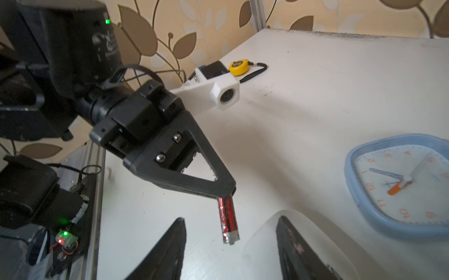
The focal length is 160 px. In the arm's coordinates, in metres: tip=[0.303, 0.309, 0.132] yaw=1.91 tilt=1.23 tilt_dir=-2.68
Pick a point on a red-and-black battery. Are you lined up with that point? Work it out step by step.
Red-and-black battery: at (228, 219)
Going straight down, the gripper lands at: (257, 253)
Error right in the picture ≈ -0.011 m
Error up in the picture ≈ 0.013 m
Picture right, in the arm's axes = (cos(yaw), sin(yaw)) = (cos(1.91), sin(1.91)) = (-0.333, 0.943)
Picture up, in the arm's axes = (-sin(yaw), cos(yaw)) = (-0.943, -0.333)
Move = error right * picture right + error up * picture up = -0.011 * (-0.333, 0.943) + 0.013 * (-0.943, -0.333) = (-0.009, -0.015) m
Goal = tip + move = (0.303, 0.309) + (-0.009, -0.015) = (0.294, 0.294) m
Distance to move = sqrt((-0.009)^2 + (-0.015)^2) = 0.017 m
Lined up (within 0.02 m)? 0.017 < 0.02, so yes
